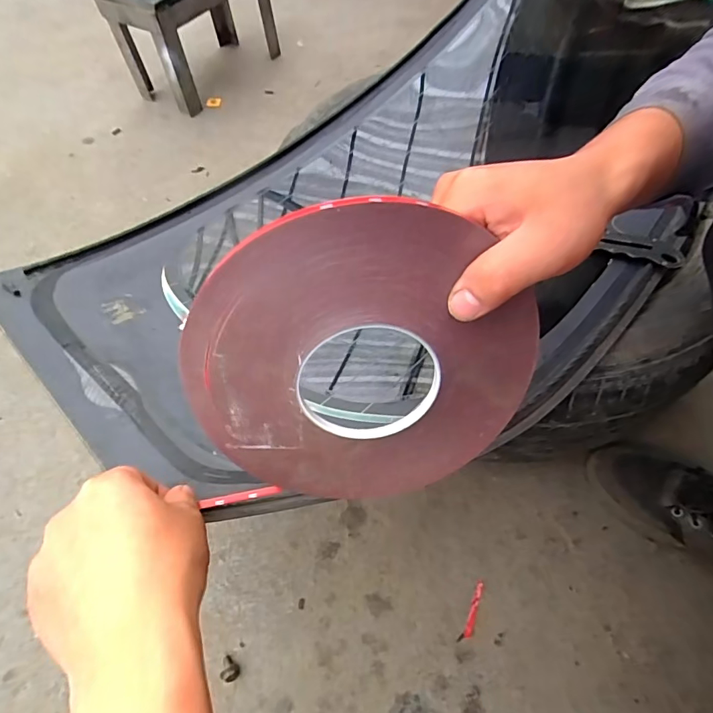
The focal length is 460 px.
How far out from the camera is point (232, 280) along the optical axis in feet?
0.704

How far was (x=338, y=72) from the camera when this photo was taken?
1.107 meters

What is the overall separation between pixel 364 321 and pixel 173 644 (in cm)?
15.9

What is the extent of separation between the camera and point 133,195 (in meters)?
0.882

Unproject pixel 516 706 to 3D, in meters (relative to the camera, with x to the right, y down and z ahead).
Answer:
(0.163, 0.355, 0.469)

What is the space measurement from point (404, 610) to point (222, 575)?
21.3cm

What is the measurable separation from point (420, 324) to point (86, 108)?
117.8cm

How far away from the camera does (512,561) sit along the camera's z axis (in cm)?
53.6

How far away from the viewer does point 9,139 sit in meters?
1.029

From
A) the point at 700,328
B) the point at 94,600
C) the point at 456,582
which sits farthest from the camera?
the point at 456,582

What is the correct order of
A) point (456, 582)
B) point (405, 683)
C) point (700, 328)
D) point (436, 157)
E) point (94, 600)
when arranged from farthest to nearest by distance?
point (436, 157) > point (456, 582) > point (405, 683) > point (700, 328) > point (94, 600)

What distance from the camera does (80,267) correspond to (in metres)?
0.445

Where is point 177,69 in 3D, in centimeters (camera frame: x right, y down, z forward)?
(-36.8, -59.2, 95.2)

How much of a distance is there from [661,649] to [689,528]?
5.13 inches

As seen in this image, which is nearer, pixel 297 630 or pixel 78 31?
pixel 297 630

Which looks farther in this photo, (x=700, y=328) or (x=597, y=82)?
(x=597, y=82)

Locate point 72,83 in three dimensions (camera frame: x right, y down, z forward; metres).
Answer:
(-0.665, -0.640, 1.082)

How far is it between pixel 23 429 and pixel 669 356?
0.787 metres

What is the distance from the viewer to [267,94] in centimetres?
109.4

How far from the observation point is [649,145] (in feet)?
0.801

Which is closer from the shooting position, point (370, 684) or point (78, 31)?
point (370, 684)

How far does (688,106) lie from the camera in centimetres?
26.8

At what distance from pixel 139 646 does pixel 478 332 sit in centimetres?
20.7
